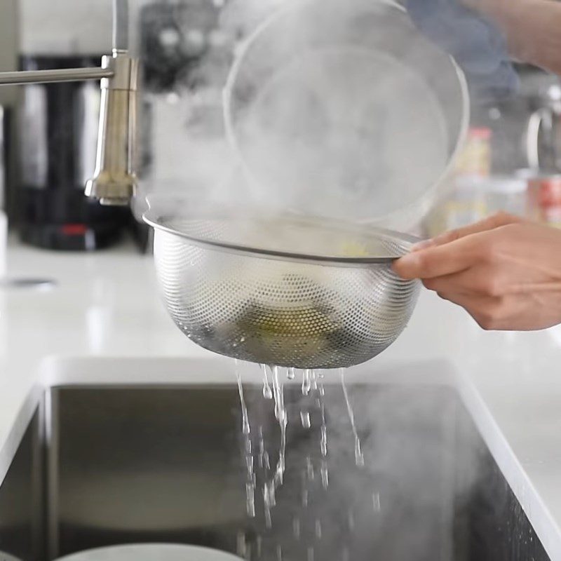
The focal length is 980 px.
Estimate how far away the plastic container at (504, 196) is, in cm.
182.3
